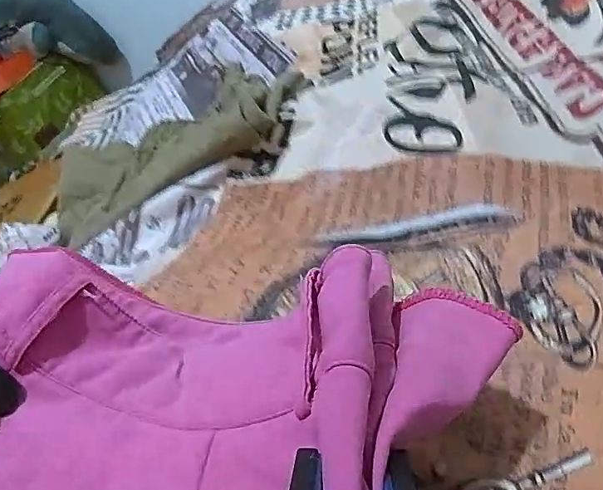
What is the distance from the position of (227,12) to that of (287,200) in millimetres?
477

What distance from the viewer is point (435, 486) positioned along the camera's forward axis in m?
0.152

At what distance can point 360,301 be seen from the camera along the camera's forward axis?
0.146 meters

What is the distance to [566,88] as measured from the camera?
0.327 meters

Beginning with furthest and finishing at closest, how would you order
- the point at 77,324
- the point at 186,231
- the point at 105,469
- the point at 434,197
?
the point at 186,231
the point at 434,197
the point at 77,324
the point at 105,469

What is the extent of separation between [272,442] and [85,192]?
50.7 cm

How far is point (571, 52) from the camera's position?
35.4cm

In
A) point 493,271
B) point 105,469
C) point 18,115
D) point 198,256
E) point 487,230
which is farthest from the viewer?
point 18,115

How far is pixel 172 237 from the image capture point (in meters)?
0.388

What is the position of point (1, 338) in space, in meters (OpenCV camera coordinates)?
(-0.131, 0.034, 0.193)

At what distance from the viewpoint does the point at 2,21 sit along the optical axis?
1403mm

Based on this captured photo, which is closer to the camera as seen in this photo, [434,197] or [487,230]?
[487,230]

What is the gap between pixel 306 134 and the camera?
15.77 inches

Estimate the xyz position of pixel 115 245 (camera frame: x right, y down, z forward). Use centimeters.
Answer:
(-15.1, -0.4, 40.0)

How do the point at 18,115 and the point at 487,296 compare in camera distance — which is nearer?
the point at 487,296

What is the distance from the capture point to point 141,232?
1.312 feet

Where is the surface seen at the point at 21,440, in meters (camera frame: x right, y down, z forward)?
(-0.116, 0.073, 0.175)

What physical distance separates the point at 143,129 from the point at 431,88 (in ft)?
1.403

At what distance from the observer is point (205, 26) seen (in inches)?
28.44

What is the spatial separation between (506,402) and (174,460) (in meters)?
0.121

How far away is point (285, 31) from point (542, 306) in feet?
1.696

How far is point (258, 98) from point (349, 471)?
1.139ft

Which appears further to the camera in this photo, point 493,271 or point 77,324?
point 493,271
